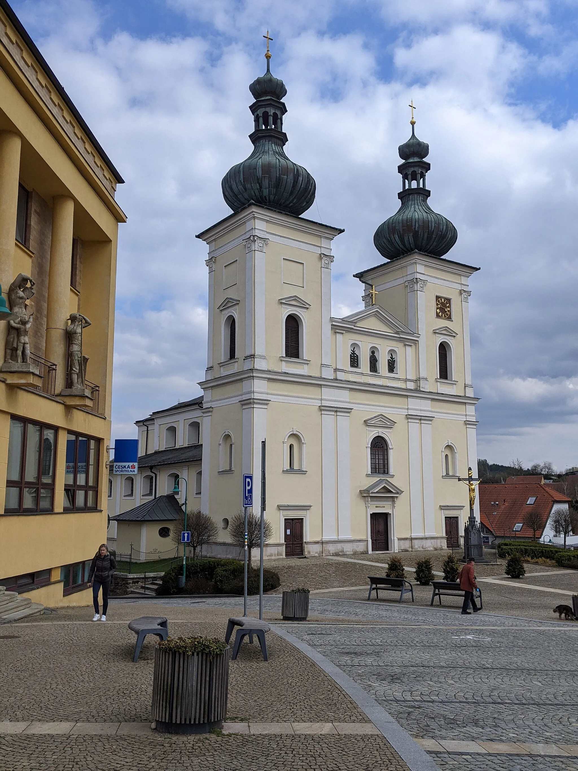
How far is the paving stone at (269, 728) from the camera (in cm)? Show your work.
Endpoints: (249, 728), (292, 728)
Actual size ≈ 38.9 cm
Apparent size = 292 − 249 = 43 px
Focal length ≈ 710 px
Distance = focal length × actual size / apparent size = 710 × 38.9 / 43 = 642.3 cm
